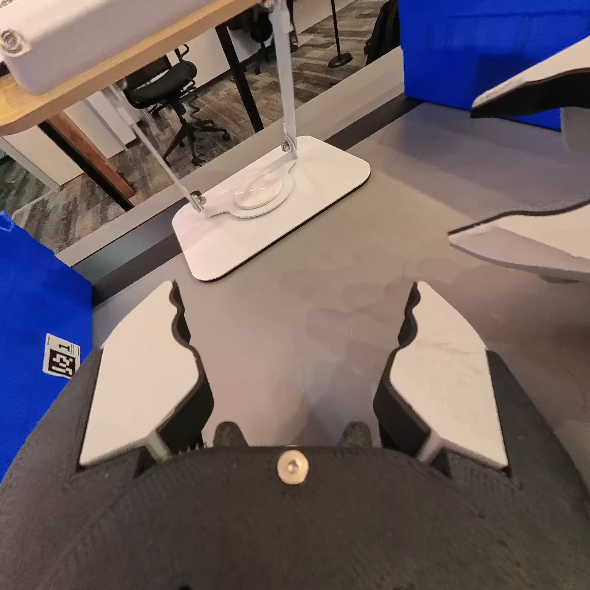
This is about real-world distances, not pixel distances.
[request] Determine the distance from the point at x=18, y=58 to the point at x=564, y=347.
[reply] 0.330 meters
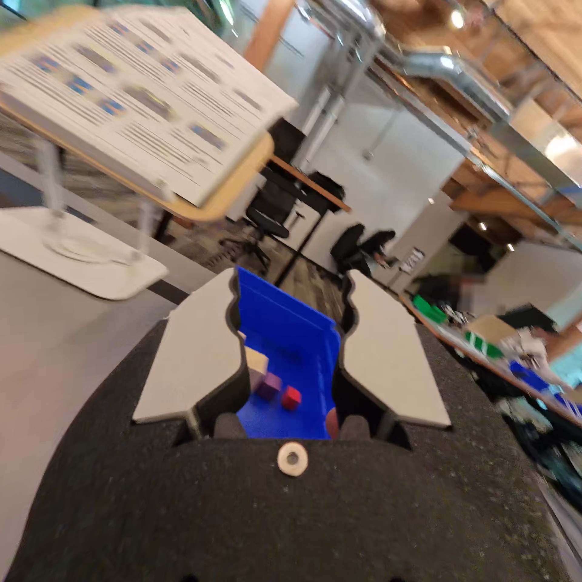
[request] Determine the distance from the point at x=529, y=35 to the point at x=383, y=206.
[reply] 2.401 meters
